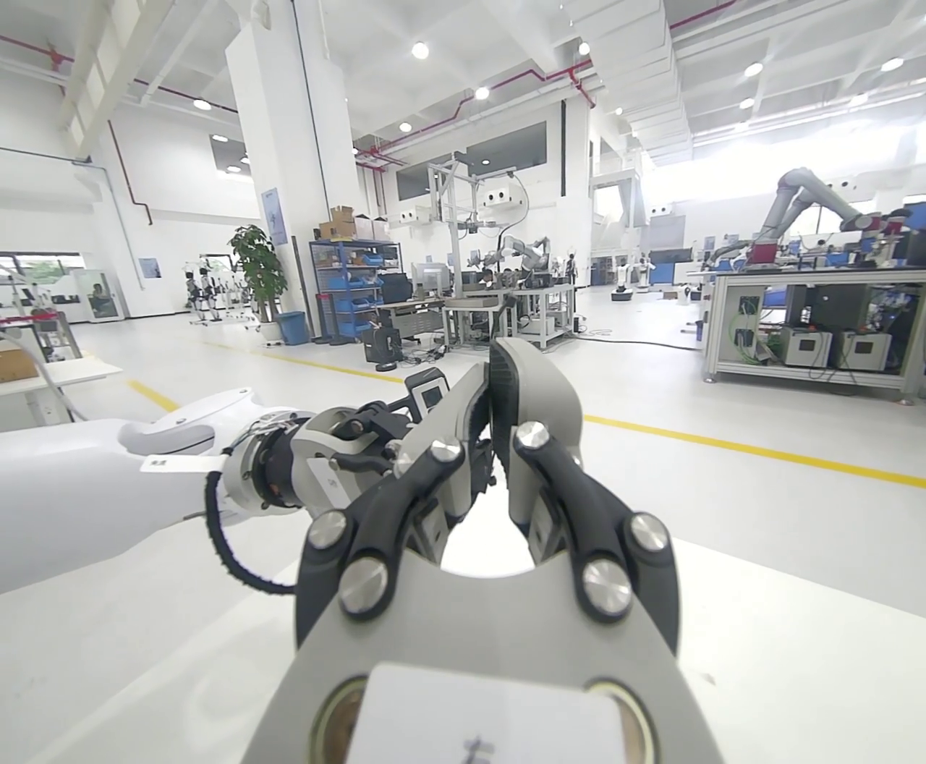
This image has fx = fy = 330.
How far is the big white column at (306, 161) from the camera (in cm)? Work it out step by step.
Real span: about 118.2 cm
Edge pixels: (252, 173), (351, 152)
Span in pixels = sqrt((351 - 252)^2 + (173 - 152)^2) = 101 px
Distance from the camera = focal length * real span / span in pixels = 330 * 118.2 / 101 = 386.2 cm
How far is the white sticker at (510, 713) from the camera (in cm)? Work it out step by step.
Real span: about 3.6 cm
Edge pixels: (360, 713), (618, 713)
Span in pixels = 618 - 360 = 258 px
Distance from the camera = focal length * real span / span in pixels = 330 * 3.6 / 258 = 4.6 cm
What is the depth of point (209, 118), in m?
5.765
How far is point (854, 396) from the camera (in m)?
2.275
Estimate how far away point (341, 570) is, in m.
0.064
